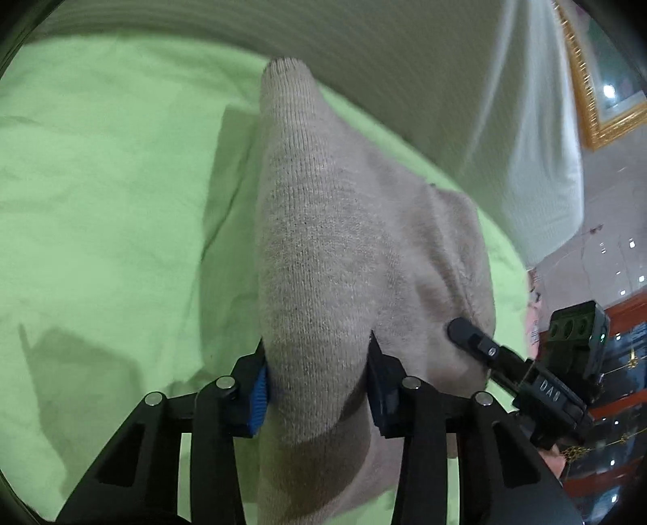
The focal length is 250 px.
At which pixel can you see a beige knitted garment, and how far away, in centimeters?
(324, 226), 10.5 centimeters

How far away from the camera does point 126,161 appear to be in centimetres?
13.1

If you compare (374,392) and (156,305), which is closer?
(374,392)

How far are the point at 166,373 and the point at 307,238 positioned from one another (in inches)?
4.70

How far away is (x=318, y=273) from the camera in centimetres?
9.8

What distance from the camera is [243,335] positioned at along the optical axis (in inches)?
6.16

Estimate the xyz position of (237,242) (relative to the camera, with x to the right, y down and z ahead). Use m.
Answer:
(-0.060, -0.017, 0.171)

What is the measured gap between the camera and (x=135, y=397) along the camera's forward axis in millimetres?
103

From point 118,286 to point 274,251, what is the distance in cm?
10.9

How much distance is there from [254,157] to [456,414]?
21.8 cm

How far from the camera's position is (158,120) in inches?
5.82

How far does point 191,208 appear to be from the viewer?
15.7 cm

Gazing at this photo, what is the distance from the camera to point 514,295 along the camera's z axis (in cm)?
51.2

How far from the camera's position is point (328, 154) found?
11.8 cm

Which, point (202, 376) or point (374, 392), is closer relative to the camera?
point (374, 392)

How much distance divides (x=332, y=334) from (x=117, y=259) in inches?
5.54

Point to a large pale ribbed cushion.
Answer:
[425,81]

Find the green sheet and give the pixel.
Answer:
(113, 194)

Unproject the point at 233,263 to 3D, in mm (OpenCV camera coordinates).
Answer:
(-61, -2, 166)

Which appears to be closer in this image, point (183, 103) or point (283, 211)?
point (283, 211)
